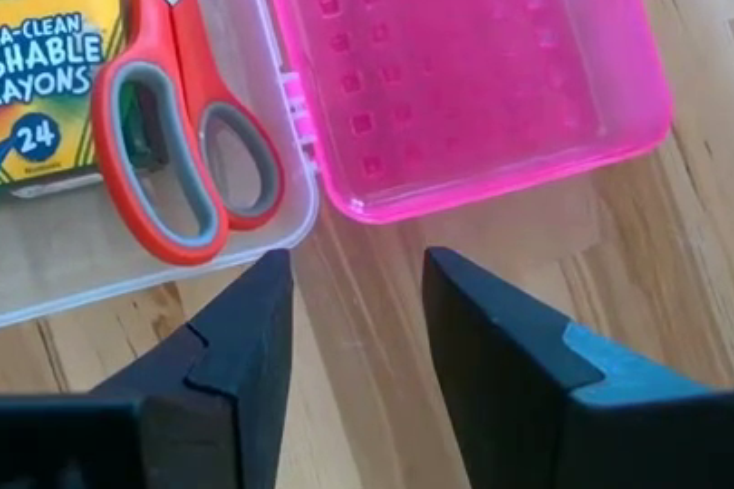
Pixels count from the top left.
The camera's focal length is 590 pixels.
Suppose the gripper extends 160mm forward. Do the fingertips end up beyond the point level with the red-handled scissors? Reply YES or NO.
YES
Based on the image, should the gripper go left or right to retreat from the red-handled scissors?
right
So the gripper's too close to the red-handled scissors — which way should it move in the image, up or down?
down
